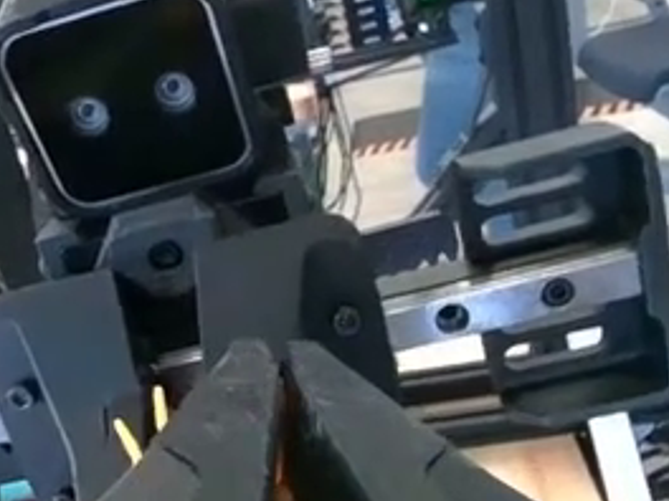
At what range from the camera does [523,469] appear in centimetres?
56.8

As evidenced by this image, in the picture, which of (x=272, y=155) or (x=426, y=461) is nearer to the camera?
(x=426, y=461)

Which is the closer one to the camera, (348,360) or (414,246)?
(348,360)

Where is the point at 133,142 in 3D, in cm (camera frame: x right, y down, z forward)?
(-4.1, -2.2, 16.2)

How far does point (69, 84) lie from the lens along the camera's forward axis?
153 millimetres

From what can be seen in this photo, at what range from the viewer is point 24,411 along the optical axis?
0.474 ft

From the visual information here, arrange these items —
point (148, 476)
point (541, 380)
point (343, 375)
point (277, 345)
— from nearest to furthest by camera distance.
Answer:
1. point (148, 476)
2. point (343, 375)
3. point (277, 345)
4. point (541, 380)

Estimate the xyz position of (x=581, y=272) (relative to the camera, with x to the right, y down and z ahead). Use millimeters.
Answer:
(45, 4, 162)

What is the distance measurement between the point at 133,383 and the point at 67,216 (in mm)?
50

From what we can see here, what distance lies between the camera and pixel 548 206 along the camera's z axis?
0.554 feet

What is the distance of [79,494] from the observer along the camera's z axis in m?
0.13

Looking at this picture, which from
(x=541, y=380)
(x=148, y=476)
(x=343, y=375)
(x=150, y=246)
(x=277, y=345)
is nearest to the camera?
(x=148, y=476)

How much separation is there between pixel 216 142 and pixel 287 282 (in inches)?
1.60

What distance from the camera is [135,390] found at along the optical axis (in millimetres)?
136

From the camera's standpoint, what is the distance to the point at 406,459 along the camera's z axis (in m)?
0.07

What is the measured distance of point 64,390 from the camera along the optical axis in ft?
0.45

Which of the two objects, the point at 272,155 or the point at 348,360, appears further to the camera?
the point at 272,155

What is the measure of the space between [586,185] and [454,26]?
158.9 cm

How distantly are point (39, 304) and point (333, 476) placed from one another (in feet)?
0.27

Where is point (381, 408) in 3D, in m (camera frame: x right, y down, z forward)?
(0.004, 0.016, 0.085)

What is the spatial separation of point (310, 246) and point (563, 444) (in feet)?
1.60

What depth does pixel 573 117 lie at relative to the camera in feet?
1.60

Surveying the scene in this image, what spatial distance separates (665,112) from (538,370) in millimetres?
2400
